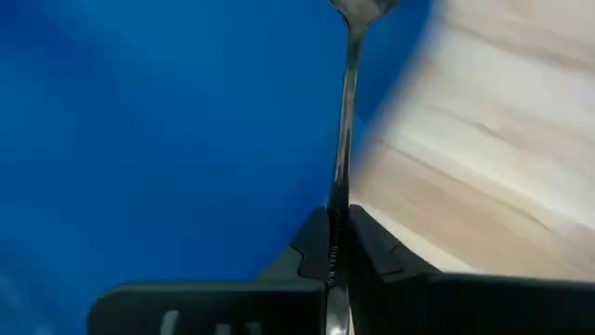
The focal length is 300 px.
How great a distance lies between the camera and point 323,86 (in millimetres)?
182

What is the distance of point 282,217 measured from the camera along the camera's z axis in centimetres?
17.6

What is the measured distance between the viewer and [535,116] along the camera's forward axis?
0.489ft

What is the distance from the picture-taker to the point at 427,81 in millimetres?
167

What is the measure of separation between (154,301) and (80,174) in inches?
9.62

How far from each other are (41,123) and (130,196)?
0.393 feet

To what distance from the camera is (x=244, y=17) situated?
209 millimetres

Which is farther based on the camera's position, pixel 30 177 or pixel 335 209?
pixel 30 177

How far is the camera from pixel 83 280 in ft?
0.693

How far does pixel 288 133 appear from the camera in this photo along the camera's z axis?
0.602 ft

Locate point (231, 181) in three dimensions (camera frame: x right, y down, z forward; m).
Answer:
(-0.042, 0.007, 0.190)

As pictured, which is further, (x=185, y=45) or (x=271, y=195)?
(x=185, y=45)

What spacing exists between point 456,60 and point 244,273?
16.9cm

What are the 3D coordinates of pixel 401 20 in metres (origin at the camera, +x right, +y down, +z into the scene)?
(0.059, -0.088, 0.175)

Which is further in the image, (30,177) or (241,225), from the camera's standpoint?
(30,177)

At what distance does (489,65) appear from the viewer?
0.159 metres

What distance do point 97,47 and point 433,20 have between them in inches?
10.00

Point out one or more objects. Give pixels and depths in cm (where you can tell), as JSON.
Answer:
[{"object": "spoon", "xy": [346, 121]}, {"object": "bowl", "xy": [186, 130], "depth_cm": 20.7}]
